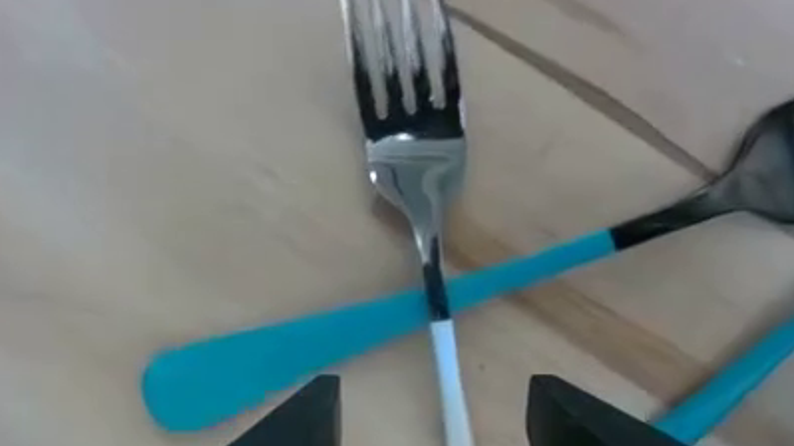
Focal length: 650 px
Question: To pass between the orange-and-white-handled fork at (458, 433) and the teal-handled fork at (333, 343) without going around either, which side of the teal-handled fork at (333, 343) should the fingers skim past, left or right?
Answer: Right.

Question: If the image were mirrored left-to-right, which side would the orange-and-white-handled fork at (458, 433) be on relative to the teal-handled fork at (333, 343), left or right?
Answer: Left.

